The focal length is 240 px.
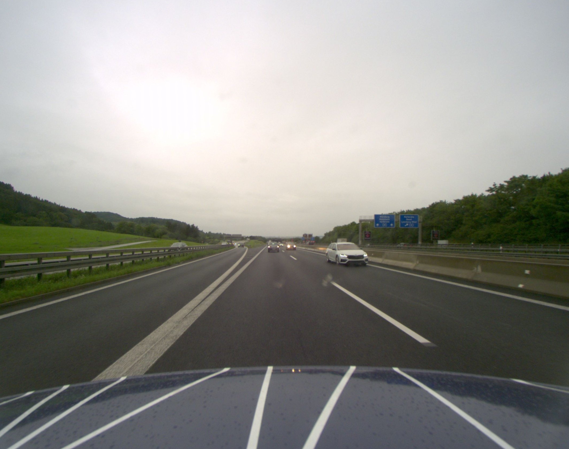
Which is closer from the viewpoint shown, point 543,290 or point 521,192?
point 543,290

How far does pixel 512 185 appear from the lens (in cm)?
5152

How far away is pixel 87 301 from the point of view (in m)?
6.88

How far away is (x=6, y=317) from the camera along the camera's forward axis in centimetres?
546

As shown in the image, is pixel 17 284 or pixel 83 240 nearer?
pixel 17 284

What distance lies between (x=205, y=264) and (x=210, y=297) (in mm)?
12358

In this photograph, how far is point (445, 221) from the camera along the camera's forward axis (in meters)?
66.0

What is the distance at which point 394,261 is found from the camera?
47.6 feet

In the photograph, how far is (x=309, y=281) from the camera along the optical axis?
10204mm

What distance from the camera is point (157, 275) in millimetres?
12711

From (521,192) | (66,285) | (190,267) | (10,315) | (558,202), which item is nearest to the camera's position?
(10,315)

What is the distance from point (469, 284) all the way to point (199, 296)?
933 cm

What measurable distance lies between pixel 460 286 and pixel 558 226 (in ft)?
150

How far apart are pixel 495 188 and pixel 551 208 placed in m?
19.1

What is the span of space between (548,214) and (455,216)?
83.5 ft

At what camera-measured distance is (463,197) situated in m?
63.5

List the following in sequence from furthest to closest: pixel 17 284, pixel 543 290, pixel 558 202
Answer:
pixel 558 202, pixel 17 284, pixel 543 290

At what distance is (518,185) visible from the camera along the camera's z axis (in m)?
50.7

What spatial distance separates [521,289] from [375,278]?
4.51 m

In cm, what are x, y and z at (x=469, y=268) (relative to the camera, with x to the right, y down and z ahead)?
(668, 164, 921)

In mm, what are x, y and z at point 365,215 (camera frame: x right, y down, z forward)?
(21606, -2040, 67888)

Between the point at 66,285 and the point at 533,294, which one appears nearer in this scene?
the point at 533,294

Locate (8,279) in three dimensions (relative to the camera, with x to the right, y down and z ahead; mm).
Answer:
(-8588, 1718, 6966)
